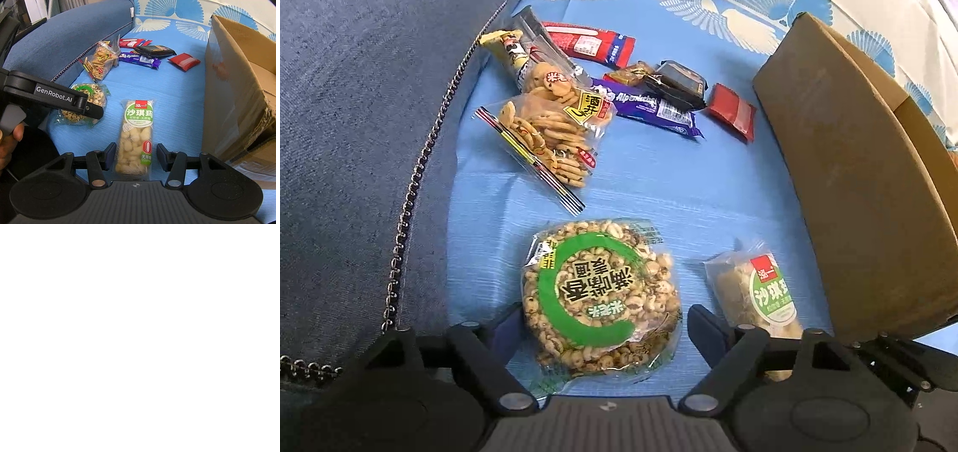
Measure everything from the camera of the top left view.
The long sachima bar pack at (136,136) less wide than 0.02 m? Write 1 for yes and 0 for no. 0
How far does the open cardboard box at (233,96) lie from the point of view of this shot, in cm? 8.7
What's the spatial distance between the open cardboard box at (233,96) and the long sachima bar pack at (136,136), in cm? 10.4
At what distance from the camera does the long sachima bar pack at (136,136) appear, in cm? 13.7
